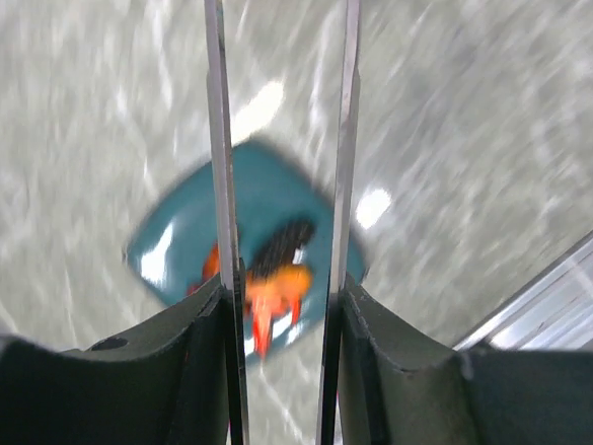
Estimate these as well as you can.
Input: Estimate how far from the lens the spot at column 261, row 401 is. Round it.
Output: That's 44 cm.
Input: How long would a straight line from the spot at column 449, row 290 to the spot at column 137, row 31 be? Round it.
Output: roughly 37 cm
Input: Find the distance between the spot at column 208, row 86 and the camera. Round it.
Output: Roughly 35 cm.
